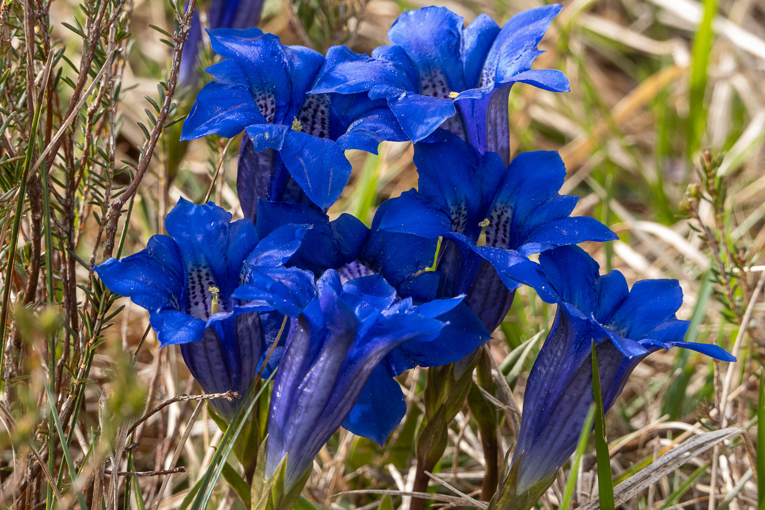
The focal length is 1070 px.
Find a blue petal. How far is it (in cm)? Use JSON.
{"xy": [209, 251], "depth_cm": 20.6}
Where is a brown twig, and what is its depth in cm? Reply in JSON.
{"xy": [182, 399], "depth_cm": 20.3}
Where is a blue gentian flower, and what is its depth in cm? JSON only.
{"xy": [573, 359], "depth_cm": 20.5}
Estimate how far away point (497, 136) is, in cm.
23.1
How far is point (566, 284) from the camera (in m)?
0.206
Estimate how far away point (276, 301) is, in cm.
18.1
